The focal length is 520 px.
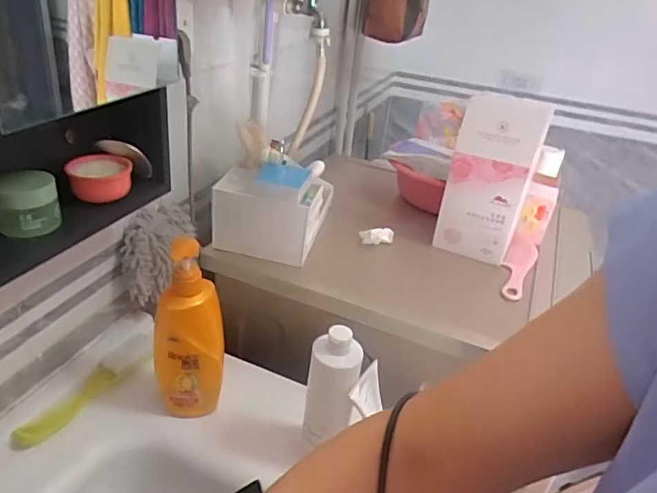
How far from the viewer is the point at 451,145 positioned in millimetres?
1078

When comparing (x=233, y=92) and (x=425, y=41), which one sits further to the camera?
(x=425, y=41)

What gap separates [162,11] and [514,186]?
2125mm

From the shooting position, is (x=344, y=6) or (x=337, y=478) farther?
(x=344, y=6)

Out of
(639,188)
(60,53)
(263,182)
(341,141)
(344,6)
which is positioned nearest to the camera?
(263,182)

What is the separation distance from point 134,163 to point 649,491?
606 mm

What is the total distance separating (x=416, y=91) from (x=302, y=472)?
1664mm

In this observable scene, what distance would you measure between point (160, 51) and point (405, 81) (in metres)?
1.037

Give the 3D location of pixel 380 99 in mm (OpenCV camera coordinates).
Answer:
(170, -489, 1768)

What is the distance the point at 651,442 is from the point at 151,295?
69.3cm

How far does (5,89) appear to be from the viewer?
2.321 m

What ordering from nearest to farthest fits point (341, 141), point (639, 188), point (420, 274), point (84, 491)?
point (84, 491), point (420, 274), point (341, 141), point (639, 188)

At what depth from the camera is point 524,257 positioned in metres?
1.019

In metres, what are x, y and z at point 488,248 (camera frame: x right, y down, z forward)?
(0.272, 0.004, 0.919)

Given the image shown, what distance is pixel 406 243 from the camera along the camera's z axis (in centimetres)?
96.3

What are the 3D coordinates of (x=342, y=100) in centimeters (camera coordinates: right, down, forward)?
(3.5, -39.9, 144.1)

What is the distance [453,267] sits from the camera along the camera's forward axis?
924 millimetres

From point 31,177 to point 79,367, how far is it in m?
0.334

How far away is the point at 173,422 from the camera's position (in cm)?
71.4

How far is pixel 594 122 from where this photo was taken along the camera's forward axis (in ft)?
6.060

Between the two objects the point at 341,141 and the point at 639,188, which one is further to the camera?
the point at 639,188

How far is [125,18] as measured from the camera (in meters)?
2.131

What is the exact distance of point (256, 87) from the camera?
3.284 ft
